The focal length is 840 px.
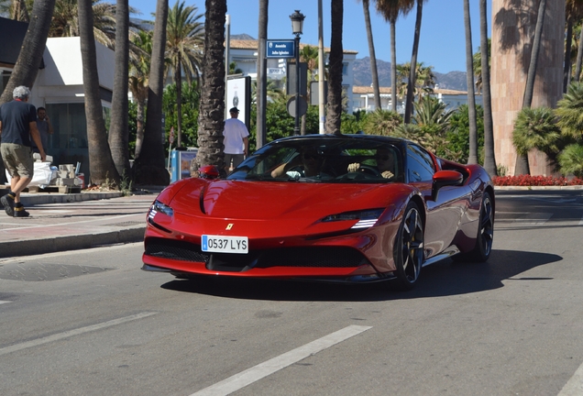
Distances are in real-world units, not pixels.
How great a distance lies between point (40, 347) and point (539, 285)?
4.31 m

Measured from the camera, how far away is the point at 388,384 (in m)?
3.94

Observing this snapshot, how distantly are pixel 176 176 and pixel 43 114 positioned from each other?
5329mm

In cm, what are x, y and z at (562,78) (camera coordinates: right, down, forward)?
(1260, -556, 3891)

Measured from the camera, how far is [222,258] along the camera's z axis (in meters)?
6.05

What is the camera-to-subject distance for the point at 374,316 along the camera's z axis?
5.62 metres

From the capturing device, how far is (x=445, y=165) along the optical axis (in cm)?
886

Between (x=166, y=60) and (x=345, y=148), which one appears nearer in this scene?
(x=345, y=148)

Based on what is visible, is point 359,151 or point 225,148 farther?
point 225,148

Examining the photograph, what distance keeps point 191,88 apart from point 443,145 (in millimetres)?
26806

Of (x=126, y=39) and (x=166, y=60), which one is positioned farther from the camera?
(x=166, y=60)

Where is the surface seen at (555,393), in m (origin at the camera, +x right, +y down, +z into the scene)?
(1.22, 0.90, 3.85)

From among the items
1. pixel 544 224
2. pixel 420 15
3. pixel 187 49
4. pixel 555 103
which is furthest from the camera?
pixel 187 49

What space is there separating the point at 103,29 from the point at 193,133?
715 inches

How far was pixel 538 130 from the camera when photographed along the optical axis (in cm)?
3381

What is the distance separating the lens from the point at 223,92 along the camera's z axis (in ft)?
53.1

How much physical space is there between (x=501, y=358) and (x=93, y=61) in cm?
1535

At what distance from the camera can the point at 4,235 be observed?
32.2ft

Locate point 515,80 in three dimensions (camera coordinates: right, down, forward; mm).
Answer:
(10183, -5352, 38000)

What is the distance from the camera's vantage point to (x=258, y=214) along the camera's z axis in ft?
20.0

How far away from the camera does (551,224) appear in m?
13.8

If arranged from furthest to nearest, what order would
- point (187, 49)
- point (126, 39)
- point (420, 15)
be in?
point (187, 49) → point (420, 15) → point (126, 39)

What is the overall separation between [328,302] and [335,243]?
514 millimetres
